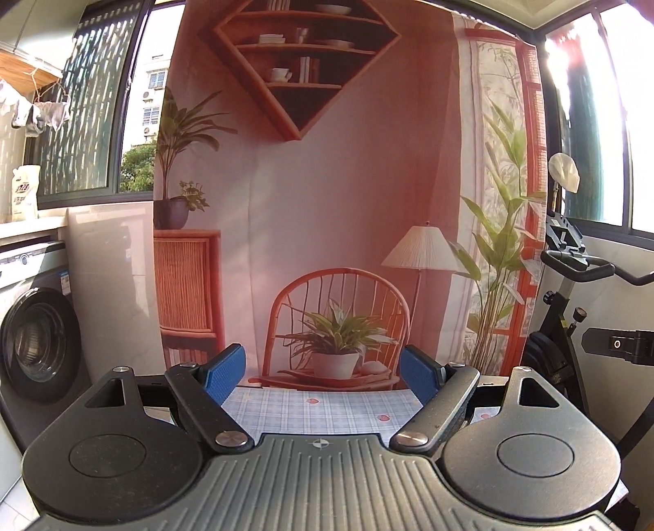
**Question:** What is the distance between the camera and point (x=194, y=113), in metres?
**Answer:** 0.711

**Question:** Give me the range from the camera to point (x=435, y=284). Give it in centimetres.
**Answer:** 86.9

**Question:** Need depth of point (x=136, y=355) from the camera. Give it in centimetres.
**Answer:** 122.9

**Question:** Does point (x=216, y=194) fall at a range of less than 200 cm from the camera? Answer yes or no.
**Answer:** Yes.

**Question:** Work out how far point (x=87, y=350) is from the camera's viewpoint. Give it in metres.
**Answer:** 1.208

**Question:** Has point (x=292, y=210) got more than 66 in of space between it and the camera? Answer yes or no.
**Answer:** No.

